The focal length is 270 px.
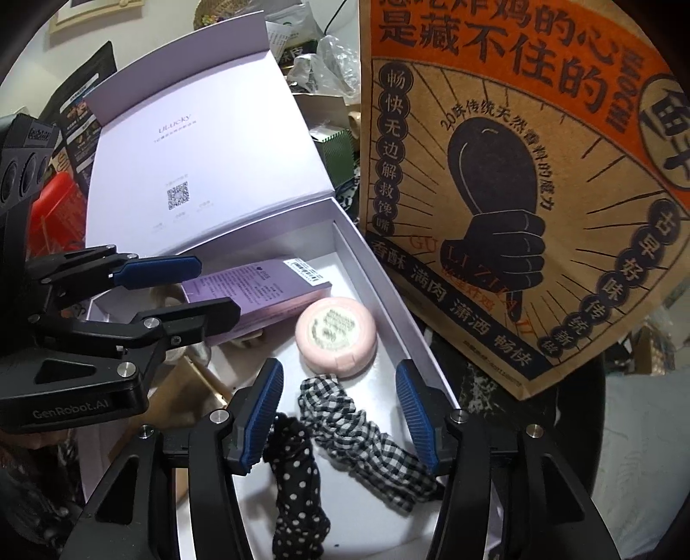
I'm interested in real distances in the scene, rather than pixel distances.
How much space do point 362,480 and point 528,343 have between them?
0.379 ft

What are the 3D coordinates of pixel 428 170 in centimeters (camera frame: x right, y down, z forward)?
(3.8, -5.4, 10.2)

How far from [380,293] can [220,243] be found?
11.4cm

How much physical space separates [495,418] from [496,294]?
0.087 m

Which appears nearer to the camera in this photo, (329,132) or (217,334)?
(217,334)

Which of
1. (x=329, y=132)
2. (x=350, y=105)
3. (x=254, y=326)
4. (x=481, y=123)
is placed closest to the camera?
(x=481, y=123)

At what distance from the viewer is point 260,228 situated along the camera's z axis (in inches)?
6.86

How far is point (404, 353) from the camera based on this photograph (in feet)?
0.436

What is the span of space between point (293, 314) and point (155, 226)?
0.418 ft

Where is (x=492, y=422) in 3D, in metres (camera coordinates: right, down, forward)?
(0.096, 0.082, 0.134)

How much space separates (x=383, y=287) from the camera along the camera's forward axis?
0.458ft

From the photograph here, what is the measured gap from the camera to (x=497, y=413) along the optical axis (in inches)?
5.38

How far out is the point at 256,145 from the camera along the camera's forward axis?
17.3cm

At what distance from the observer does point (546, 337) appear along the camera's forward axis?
97 millimetres

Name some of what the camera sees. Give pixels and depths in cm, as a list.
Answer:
- polka-dot scrunchie (298, 487): 10.3 cm
- black-and-white gingham scrunchie (367, 435): 11.6 cm
- pink round compact (337, 336): 15.2 cm

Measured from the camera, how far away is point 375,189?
133mm

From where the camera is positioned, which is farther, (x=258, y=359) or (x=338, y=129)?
(x=338, y=129)

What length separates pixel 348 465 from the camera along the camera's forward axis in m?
0.126
